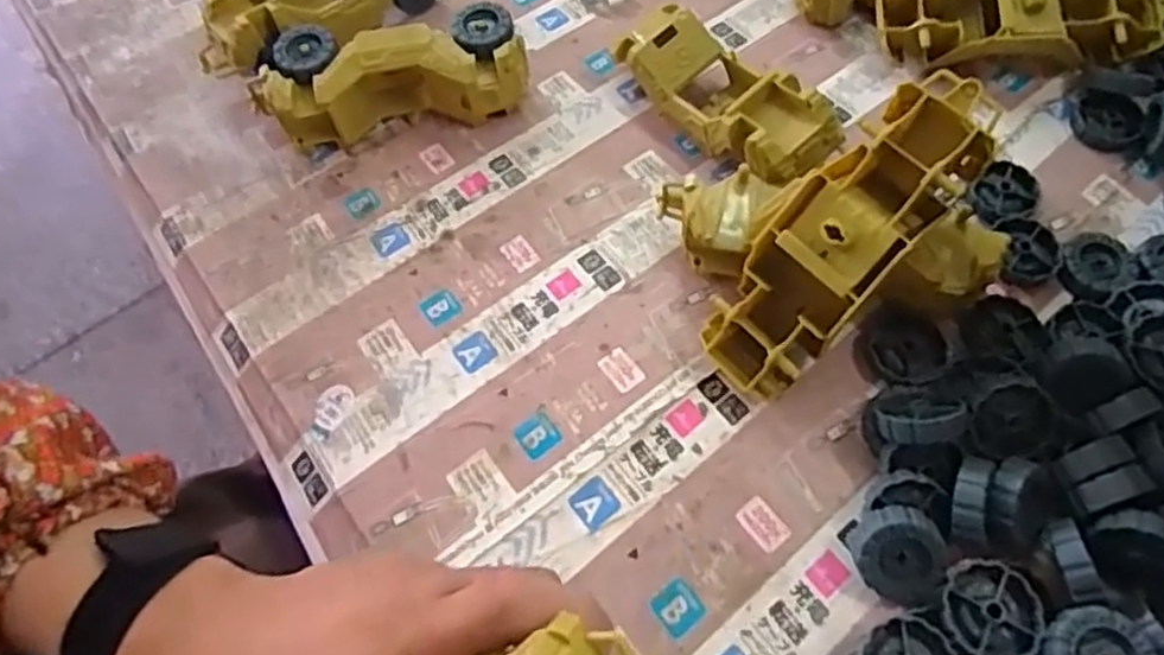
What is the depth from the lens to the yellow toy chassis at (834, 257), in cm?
39.5
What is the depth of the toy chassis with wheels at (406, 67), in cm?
52.6
